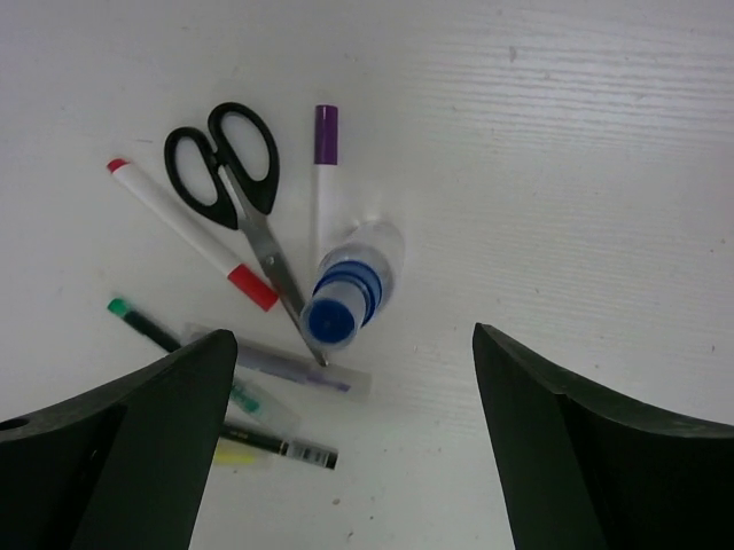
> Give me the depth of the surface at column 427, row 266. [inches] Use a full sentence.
The distance from the camera to the surface at column 427, row 266 comes out to 10.0 in.
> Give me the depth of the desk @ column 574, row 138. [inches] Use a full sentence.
The distance from the camera to the desk @ column 574, row 138 comes out to 9.0 in.
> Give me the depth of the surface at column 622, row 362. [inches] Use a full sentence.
The distance from the camera to the surface at column 622, row 362 comes out to 9.9 in.
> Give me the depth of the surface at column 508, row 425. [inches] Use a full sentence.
The distance from the camera to the surface at column 508, row 425 comes out to 4.5 in.
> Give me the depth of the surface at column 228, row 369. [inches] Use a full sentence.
The distance from the camera to the surface at column 228, row 369 comes out to 5.6 in.
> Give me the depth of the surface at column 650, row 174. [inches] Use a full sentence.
The distance from the camera to the surface at column 650, row 174 comes out to 9.0 in.
